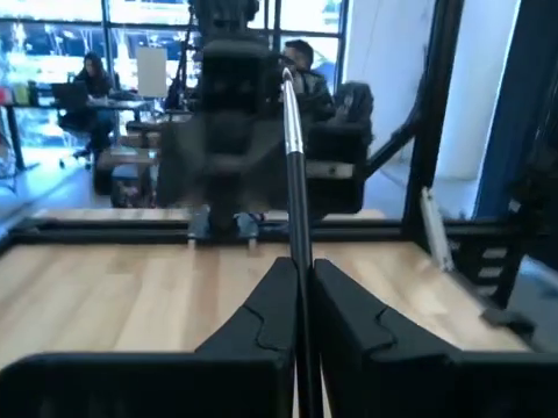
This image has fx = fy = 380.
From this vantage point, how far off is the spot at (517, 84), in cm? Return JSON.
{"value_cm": 253.0}

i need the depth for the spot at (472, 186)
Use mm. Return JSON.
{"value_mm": 3885}

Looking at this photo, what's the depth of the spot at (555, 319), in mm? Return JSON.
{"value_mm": 1934}

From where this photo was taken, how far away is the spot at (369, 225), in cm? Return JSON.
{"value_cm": 75.5}

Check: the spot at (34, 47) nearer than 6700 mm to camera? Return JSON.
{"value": true}

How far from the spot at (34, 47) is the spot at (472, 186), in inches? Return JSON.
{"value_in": 177.7}

